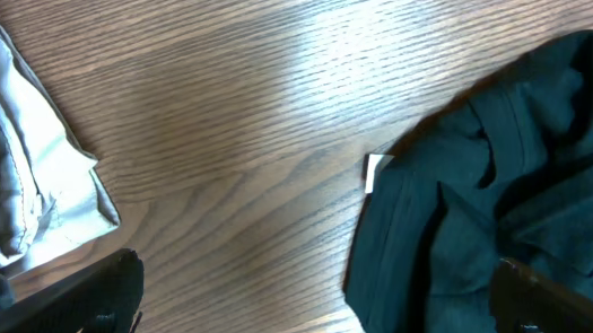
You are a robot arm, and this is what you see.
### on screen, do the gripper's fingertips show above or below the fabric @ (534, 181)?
The gripper's fingertips appear below the fabric @ (534, 181) in the photo.

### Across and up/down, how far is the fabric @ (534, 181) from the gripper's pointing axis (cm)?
The gripper should go 14.0 cm right and 5.5 cm down.

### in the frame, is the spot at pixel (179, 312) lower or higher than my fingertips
In the frame, the spot at pixel (179, 312) appears lower than the fingertips.

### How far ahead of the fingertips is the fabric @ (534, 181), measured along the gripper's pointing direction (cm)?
13.0 cm more.

